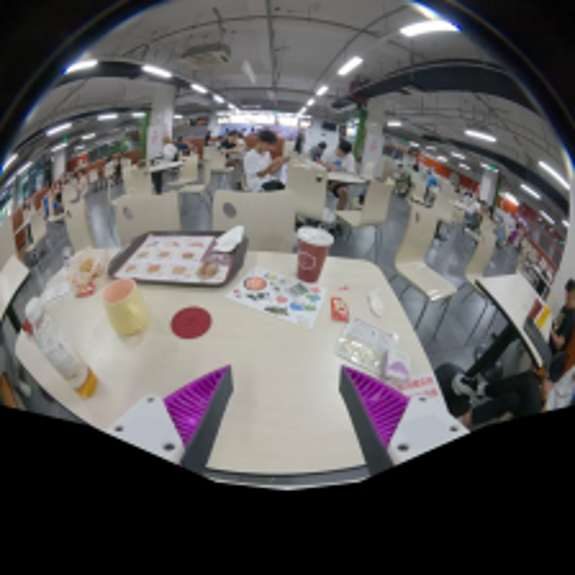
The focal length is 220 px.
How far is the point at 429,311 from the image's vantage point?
5.971 feet

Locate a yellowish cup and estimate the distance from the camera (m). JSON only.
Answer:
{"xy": [124, 309], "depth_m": 0.342}

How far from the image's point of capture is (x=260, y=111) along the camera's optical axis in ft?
18.581

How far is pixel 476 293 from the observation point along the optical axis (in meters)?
2.176

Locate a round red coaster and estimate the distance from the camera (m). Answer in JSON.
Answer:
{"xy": [191, 324], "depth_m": 0.434}

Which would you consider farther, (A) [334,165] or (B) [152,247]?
(A) [334,165]

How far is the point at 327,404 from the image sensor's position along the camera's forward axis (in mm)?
332

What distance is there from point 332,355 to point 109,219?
4.215 metres

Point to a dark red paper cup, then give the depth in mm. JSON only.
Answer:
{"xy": [314, 252], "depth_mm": 534}

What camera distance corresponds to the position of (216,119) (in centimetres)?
558.7

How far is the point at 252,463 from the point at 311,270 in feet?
1.489

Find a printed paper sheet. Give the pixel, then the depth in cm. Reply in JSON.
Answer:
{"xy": [278, 293], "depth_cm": 54.8}

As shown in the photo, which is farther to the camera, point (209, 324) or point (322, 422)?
point (209, 324)

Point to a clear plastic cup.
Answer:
(368, 334)

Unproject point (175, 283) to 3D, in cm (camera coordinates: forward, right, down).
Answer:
(51.9, -28.3, -0.8)

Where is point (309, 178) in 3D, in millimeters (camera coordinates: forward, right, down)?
(1736, 181, -914)

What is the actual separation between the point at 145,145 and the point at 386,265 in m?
7.336

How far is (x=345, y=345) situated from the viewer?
17.17 inches

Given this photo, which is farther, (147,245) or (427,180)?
(427,180)

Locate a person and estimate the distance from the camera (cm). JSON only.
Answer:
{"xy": [257, 165], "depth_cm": 225.4}

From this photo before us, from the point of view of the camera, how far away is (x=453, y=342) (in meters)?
1.509

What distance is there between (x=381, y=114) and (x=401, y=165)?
1.686 m

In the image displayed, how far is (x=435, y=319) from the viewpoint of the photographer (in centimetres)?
173.3
